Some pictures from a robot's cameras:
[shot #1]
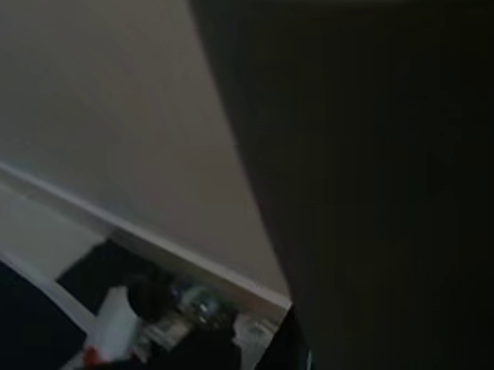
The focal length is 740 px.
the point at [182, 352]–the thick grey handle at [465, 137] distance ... 130 cm
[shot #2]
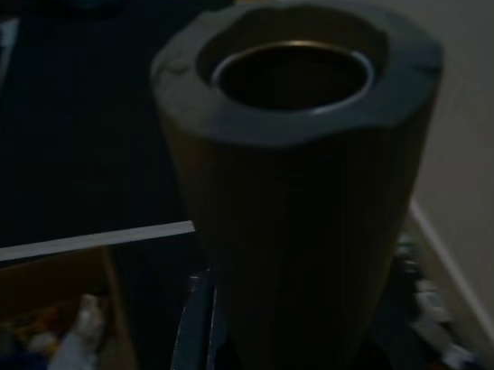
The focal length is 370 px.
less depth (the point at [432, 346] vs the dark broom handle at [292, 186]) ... the dark broom handle at [292, 186]
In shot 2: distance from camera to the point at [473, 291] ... 79 cm
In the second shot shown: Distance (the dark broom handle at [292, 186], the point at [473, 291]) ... 91 cm
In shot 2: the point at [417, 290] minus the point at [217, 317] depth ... 80 cm
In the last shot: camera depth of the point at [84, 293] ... 76 cm
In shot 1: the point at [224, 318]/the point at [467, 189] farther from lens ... the point at [224, 318]
